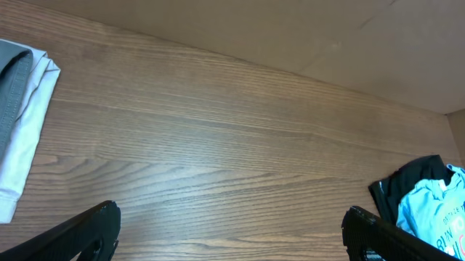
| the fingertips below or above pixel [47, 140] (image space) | below |
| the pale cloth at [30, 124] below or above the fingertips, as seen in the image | above |
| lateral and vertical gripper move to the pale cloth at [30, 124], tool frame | 29 cm left, then 6 cm down |
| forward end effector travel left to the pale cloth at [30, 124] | 23 cm |
